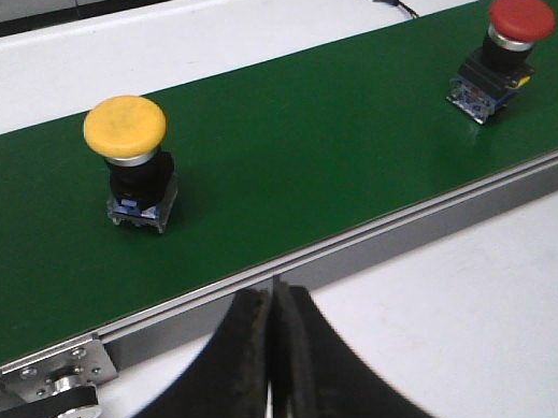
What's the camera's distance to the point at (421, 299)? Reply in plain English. Roughly 14.3 inches from the viewpoint.
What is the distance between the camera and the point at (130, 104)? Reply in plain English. Looks like 9.8 inches.
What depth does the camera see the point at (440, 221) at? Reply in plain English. The camera is 14.3 inches from the point at (440, 221).
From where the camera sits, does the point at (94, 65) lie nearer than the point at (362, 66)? no
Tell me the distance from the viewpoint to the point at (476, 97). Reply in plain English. 13.6 inches from the camera.
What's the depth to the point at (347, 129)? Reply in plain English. I'd say 13.8 inches.
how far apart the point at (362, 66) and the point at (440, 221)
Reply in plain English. Around 4.9 inches, point to point.
